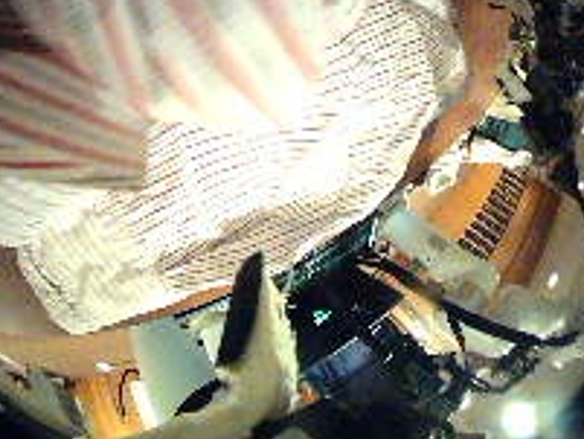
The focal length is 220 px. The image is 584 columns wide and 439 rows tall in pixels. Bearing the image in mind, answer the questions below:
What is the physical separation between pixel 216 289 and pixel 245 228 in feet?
0.490

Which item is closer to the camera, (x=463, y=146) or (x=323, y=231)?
(x=323, y=231)

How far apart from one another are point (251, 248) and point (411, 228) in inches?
18.35

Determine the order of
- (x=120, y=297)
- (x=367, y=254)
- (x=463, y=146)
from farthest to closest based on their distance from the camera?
(x=463, y=146)
(x=367, y=254)
(x=120, y=297)

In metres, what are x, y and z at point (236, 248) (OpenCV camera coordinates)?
(-0.034, 0.020, 0.143)

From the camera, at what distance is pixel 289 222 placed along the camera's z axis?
0.154 m

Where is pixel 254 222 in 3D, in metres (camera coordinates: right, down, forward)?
(-0.024, 0.003, 0.146)

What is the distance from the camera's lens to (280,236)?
0.151m

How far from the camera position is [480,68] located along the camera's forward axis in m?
0.286

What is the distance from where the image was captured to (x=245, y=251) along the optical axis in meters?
0.145

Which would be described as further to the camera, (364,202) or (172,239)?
(364,202)

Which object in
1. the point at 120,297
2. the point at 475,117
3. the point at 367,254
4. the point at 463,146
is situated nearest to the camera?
the point at 120,297

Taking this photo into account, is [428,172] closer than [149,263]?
No

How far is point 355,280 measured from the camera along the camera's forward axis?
2.124 ft

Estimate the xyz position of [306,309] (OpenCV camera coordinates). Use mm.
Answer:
(39, 247, 616)

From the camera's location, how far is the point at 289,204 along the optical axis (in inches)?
5.84

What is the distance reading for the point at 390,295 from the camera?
1.834 ft

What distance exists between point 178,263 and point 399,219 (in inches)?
19.62

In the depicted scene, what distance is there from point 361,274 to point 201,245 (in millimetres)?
596

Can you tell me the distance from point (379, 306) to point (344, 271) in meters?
0.138

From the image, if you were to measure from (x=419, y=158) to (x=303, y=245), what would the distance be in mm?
287

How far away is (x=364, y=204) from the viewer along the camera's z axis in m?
0.161

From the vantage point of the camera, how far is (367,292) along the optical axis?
23.64 inches
